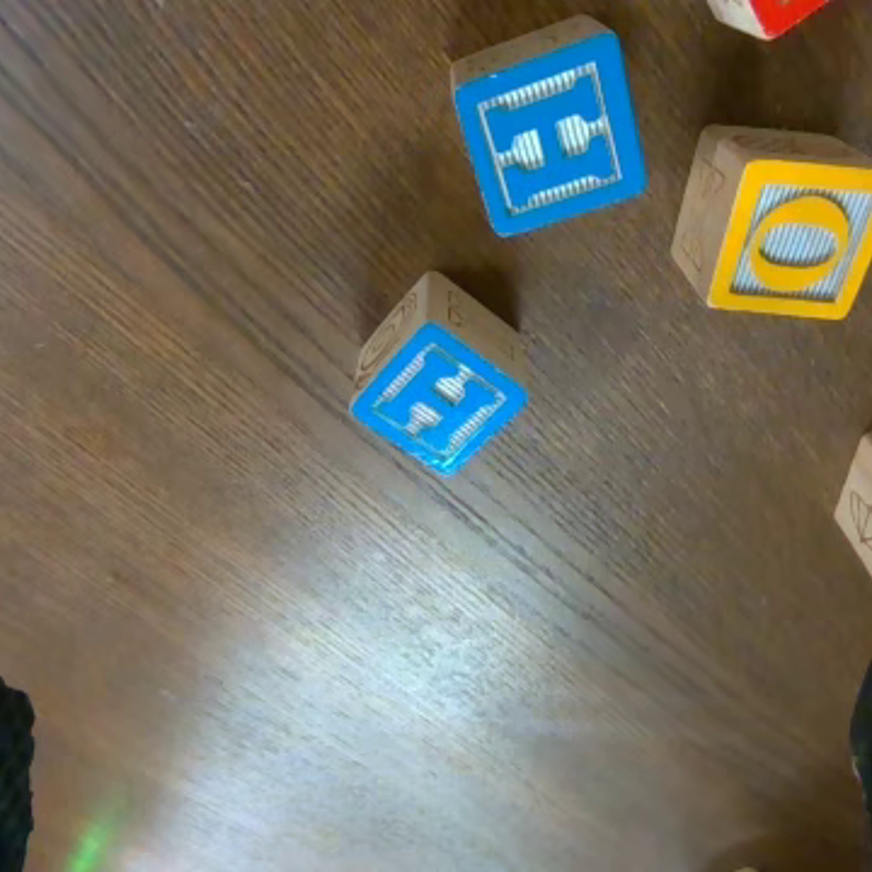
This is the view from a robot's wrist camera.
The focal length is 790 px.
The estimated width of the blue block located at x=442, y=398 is 29 mm.
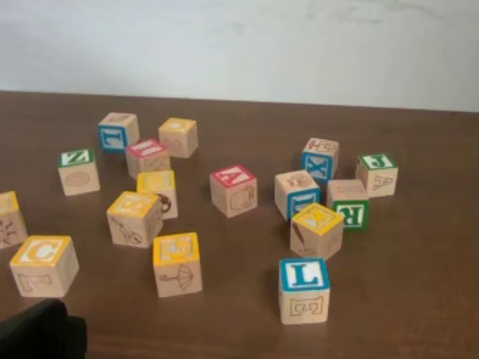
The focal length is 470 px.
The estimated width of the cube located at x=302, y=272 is 32 mm.
